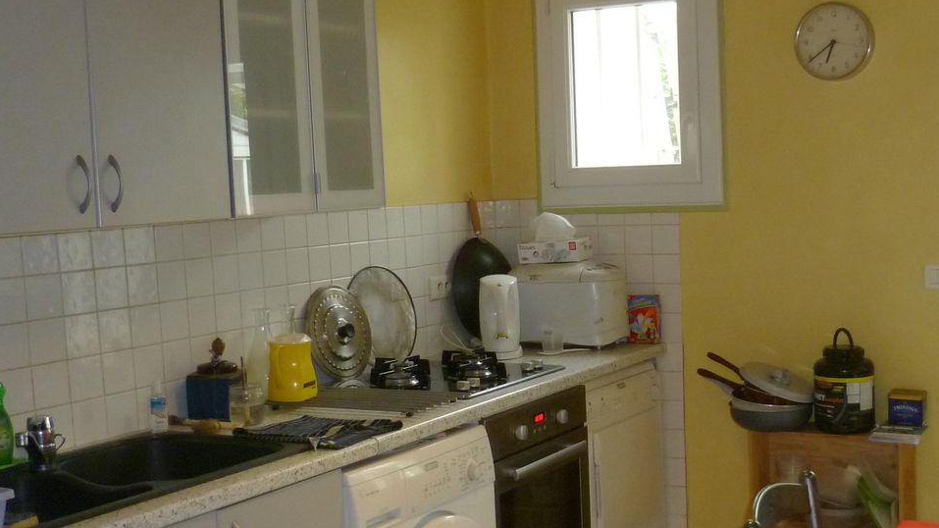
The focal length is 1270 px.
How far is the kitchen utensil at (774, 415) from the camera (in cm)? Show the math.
Opposite edges: (729, 412), (810, 419)
Actual span ≈ 25.9 cm
Apparent span = √((810 − 729)² + (419 − 412)²) = 81 px
Depth = focal length × actual span ÷ apparent span = 1270 × 25.9 ÷ 81 = 406.1 cm
